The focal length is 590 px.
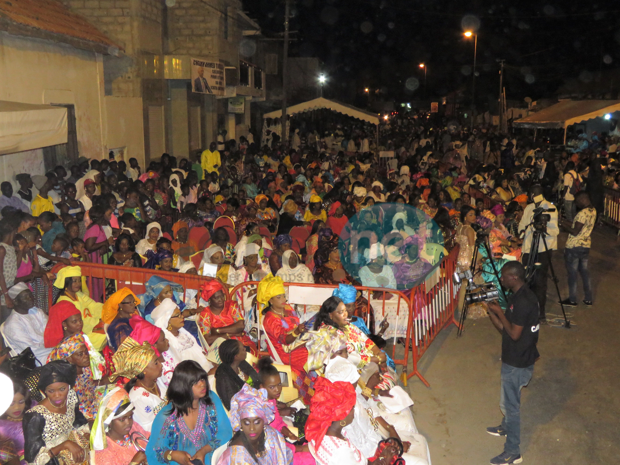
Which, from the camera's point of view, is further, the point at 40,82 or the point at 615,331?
the point at 40,82

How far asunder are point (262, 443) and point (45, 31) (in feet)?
33.8

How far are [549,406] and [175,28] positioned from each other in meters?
20.1

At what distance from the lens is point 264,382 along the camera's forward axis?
182 inches

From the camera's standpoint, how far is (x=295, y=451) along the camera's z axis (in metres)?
4.37

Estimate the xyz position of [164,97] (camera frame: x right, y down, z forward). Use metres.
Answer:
(-4.68, -4.33, 18.92)

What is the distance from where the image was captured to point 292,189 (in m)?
11.7

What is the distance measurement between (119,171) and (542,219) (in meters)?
7.98

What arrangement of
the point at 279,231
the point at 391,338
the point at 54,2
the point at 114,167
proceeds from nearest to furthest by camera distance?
1. the point at 391,338
2. the point at 279,231
3. the point at 114,167
4. the point at 54,2

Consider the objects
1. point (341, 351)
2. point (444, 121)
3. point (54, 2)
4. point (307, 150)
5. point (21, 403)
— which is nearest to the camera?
point (21, 403)

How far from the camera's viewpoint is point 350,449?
13.6 ft

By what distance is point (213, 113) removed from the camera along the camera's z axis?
25.5 meters

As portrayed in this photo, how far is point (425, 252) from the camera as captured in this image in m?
8.27

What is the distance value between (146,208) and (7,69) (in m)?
4.20

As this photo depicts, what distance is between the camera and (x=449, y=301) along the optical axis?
27.2 ft

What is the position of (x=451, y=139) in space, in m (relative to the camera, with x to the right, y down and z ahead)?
(6.58, -4.34, 27.45)

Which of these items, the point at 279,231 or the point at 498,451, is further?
the point at 279,231

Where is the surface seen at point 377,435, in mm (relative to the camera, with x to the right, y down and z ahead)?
(528, 1580, 4594)

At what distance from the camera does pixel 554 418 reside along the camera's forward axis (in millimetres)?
6074

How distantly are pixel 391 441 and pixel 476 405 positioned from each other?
7.31 feet

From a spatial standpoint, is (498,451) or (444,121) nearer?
(498,451)

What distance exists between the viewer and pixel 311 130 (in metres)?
34.0

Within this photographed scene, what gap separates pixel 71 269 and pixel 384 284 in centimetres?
363
